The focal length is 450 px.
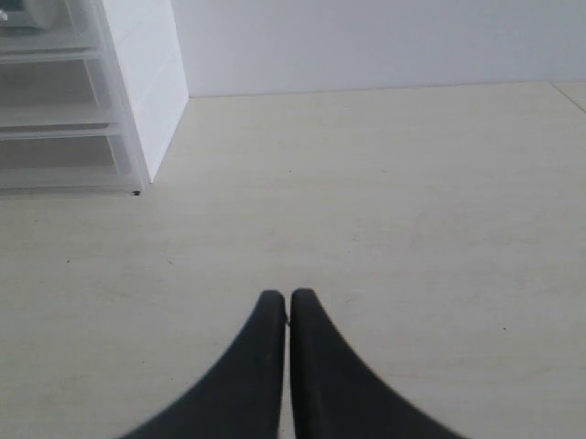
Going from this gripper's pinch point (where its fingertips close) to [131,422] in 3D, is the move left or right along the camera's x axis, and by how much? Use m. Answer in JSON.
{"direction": "left", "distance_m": 0.095}

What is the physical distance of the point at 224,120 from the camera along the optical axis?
61.7 centimetres

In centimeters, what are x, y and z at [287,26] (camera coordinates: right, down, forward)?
(-0.6, -24.2, 63.0)

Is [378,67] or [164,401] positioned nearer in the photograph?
[164,401]

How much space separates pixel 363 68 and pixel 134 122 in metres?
0.36

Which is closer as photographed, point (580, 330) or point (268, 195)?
point (580, 330)

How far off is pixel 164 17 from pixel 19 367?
436mm

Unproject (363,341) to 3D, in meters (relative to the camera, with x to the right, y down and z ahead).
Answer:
(0.049, 0.097, 0.312)

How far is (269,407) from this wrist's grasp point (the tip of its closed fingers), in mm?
53

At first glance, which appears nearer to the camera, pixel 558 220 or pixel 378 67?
pixel 558 220

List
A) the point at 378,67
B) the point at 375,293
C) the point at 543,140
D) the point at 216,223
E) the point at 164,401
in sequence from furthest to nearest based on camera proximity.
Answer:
the point at 378,67
the point at 543,140
the point at 216,223
the point at 375,293
the point at 164,401

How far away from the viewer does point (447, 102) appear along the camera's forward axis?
639mm

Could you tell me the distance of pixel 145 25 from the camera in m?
0.49

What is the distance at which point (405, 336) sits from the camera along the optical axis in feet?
1.03

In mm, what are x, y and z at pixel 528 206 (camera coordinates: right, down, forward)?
(225, 5, 433)

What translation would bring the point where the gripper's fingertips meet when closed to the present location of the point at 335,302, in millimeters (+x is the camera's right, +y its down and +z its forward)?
(34, 45, 222)

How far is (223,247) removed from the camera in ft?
1.31

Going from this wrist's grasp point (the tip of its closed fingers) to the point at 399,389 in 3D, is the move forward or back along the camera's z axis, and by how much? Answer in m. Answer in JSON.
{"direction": "forward", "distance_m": 0.162}

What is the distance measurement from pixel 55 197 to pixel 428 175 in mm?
394

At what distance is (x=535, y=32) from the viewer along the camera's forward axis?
2.103ft

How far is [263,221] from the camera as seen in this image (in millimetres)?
427

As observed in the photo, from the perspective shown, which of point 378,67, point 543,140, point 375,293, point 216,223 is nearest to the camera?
point 375,293

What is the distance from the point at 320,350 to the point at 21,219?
0.45m

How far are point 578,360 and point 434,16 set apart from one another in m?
0.49

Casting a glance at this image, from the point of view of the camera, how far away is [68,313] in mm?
343

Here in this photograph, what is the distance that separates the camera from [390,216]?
1.403ft

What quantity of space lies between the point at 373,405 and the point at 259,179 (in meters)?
0.43
